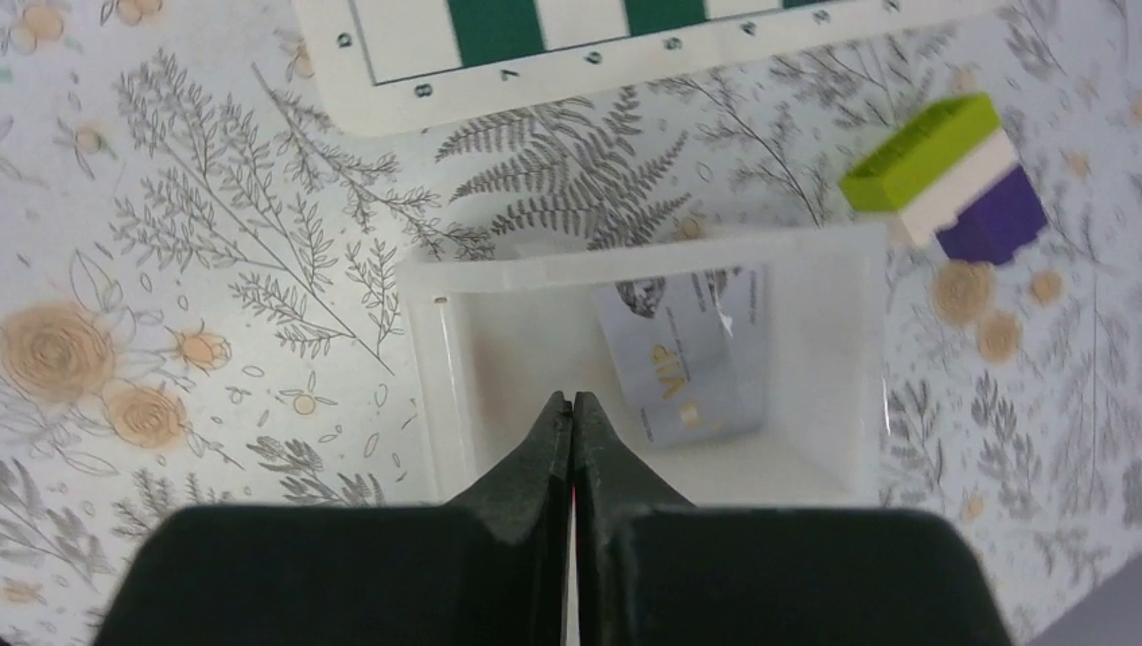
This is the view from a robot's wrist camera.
**Question:** Suppose the purple-and-yellow-green block at (942,182) slid a tiny bit right within the picture. Would its on-screen distance from the pale whitish card at (683,322) grow?
**Answer:** Yes

**Question:** If the items were listed from top to bottom as they appear in the image, would the pale whitish card at (683,322) come after the purple-and-yellow-green block at (942,182)?
**Answer:** Yes

